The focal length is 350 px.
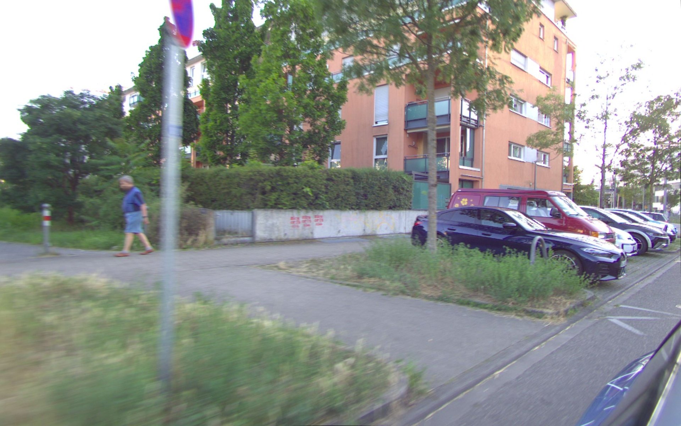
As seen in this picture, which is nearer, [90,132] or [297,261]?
[297,261]

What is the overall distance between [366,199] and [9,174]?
11862 mm

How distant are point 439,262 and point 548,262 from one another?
1.76 metres

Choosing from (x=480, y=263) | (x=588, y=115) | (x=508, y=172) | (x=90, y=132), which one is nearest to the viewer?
(x=480, y=263)

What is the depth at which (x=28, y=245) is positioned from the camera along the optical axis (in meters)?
9.30

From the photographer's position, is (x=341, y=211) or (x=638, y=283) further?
(x=341, y=211)

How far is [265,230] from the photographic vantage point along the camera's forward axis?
425 inches

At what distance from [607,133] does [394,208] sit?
9.83 meters

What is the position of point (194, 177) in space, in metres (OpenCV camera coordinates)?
(-5.05, -1.08, 12.58)

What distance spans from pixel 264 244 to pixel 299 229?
1.64 m

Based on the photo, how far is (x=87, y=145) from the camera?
12117 mm

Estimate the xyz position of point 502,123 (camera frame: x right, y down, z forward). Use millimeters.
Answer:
(9828, -4815, 20730)

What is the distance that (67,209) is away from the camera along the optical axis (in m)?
11.9

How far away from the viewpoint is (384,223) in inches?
562

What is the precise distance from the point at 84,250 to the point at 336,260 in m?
5.97

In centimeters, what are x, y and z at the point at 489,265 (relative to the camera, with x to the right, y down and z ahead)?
(263, 92, 604)

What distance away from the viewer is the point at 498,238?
796cm

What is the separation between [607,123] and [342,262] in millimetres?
12967

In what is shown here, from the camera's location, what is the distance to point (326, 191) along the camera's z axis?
12.3 meters

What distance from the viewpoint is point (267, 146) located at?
1402cm

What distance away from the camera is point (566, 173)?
93.6 ft

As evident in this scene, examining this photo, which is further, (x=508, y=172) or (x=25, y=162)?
(x=508, y=172)

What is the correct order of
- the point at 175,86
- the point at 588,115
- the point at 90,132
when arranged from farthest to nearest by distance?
the point at 588,115
the point at 90,132
the point at 175,86
